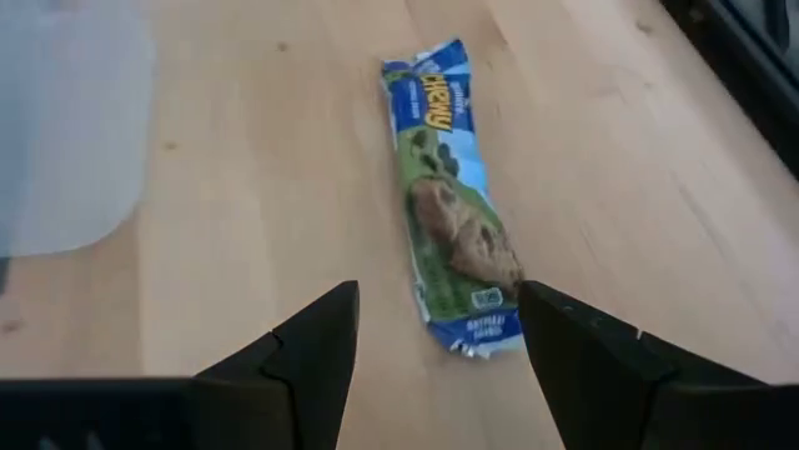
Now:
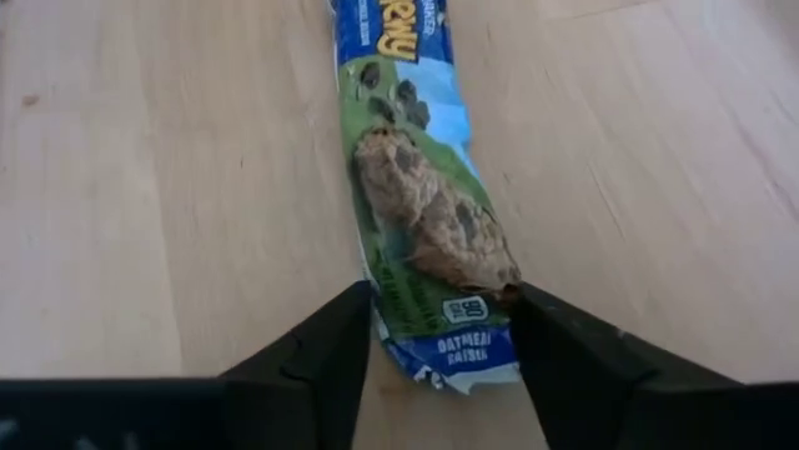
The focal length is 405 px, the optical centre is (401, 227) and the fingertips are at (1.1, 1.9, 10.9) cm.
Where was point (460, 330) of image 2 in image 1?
[483, 313]
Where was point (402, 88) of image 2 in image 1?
[441, 148]
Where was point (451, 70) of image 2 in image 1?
[473, 137]
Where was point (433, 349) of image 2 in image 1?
[464, 327]
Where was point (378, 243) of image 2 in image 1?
[426, 252]
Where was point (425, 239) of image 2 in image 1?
[459, 250]
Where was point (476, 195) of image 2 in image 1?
[494, 222]
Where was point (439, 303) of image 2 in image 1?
[468, 294]
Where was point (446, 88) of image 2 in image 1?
[470, 149]
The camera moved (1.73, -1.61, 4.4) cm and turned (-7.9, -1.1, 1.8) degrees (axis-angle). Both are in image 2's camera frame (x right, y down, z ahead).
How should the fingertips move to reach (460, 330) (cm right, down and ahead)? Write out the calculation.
Match in image 1: (483, 313)
Lens distortion: small
With the camera's turn undone = (483, 313) rotated by (7.9, 1.1, -1.8) degrees = (491, 254)
Shift in y = 254 - 330 = -76 px
Pixels from centre = 254 - 227 = 27 px
Depth = (focal length · move down - pixels from centre · move ahead) / shift = (405 · (-1.61) - 27 · 4.4) / (-76) = (-652.05 - 118.8) / (-76) = -770.85 / (-76) = 10.1 cm
Right of the camera = (x - centre x) · depth / focal length = (460 - 401) · 10.1 / 405 = 1.5 cm
Down from the camera = (y - centre y) · depth / focal length = (330 - 227) · 10.1 / 405 = 2.6 cm
Offset = (right, down, depth) - fingertips = (1.5, 2.6, 10.1) - (1.1, 1.9, 10.9) = (0.4, 0.7, -0.8) cm
Between the fingers? yes
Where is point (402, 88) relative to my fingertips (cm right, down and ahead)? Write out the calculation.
Match in image 1: (441, 148)
Lens distortion: small
With the camera's turn undone = (441, 148) rotated by (7.9, 1.1, -1.8) degrees = (447, 86)
Shift in x = 447 - 402 = 45 px
Pixels from centre = 447 - 401 = 46 px
Depth = (focal length · move right - pixels from centre · move ahead) / shift = (405 · 1.73 - 46 · 4.4) / 45 = (700.65 - 202.4) / 45 = 498.25 / 45 = 11.1 cm
Right of the camera = (x - centre x) · depth / focal length = (402 - 401) · 11.1 / 405 = 0.0 cm
Down from the camera = (y - centre y) · depth / focal length = (88 - 227) · 11.1 / 405 = -3.8 cm
Offset = (right, down, depth) - fingertips = (0.0, -3.8, 11.1) - (1.1, 1.9, 10.9) = (-1.1, -5.7, 0.2) cm
Between the fingers? no
